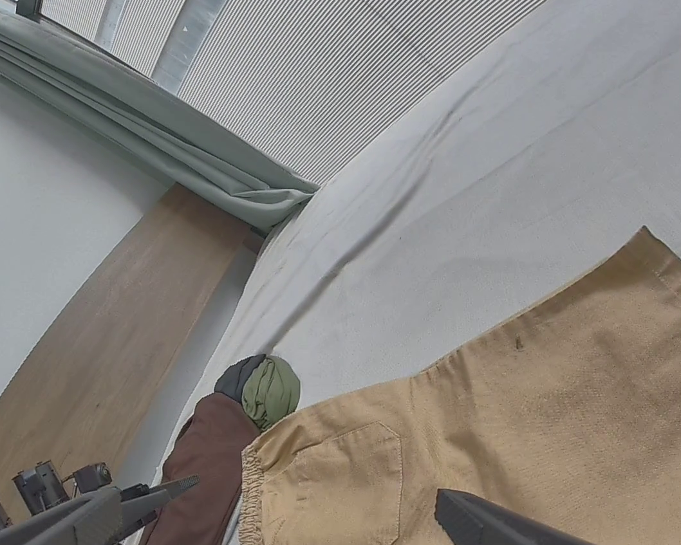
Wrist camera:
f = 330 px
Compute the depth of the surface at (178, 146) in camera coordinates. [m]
1.174
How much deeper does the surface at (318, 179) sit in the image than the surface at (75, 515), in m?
1.299
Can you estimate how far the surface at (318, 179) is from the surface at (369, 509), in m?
1.257
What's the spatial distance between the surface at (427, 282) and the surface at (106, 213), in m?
1.193
